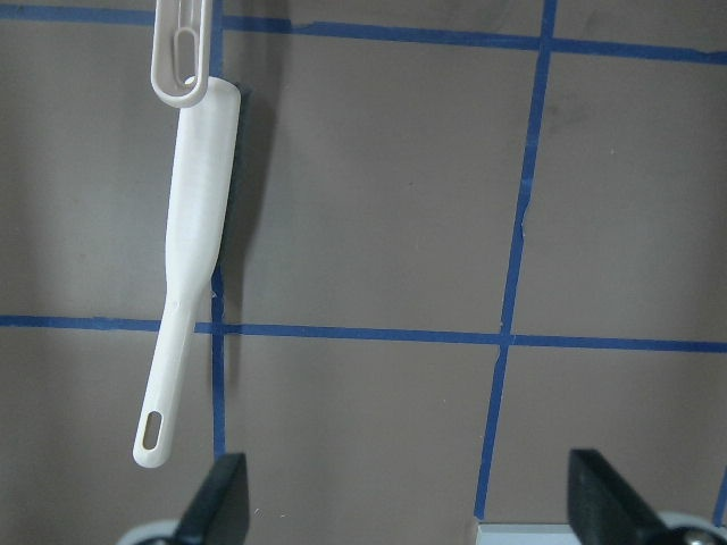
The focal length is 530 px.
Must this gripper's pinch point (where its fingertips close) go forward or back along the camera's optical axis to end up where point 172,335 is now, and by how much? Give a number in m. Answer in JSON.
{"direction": "forward", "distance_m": 0.221}

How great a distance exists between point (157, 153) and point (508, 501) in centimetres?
43.8

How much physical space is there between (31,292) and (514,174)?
401 mm

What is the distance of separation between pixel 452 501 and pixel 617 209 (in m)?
0.304

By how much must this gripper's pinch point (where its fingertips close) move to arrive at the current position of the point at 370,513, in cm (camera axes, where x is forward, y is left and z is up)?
(33.6, 1.0, -17.2)

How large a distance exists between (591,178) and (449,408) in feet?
0.752

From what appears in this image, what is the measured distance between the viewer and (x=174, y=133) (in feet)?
1.303

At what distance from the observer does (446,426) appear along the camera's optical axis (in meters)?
0.474

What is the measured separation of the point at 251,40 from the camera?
38.3 cm

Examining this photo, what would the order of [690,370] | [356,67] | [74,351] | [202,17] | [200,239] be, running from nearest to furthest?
[202,17]
[200,239]
[356,67]
[74,351]
[690,370]

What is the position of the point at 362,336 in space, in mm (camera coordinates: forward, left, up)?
(448, 6, -58)

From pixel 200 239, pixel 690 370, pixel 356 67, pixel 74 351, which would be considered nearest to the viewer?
pixel 200 239

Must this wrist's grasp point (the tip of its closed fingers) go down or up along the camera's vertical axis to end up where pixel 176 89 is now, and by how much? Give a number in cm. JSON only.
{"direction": "up", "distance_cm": 16.7}

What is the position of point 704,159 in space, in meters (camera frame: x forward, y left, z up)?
(0.420, -0.269, 0.088)

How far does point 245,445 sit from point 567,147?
0.373m

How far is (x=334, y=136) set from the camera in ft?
1.324

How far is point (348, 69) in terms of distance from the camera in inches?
15.39

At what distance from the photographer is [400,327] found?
0.447m

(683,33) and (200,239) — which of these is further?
(683,33)

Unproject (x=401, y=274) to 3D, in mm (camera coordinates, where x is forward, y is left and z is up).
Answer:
(435, -26, -4)

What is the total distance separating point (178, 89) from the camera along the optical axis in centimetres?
31.2

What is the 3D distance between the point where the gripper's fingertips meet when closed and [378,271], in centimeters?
28.0

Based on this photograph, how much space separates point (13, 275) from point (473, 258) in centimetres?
37.3

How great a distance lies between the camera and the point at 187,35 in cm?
33.3

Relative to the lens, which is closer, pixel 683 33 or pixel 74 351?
pixel 683 33

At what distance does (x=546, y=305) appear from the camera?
448mm

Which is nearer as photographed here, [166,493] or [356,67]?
[356,67]
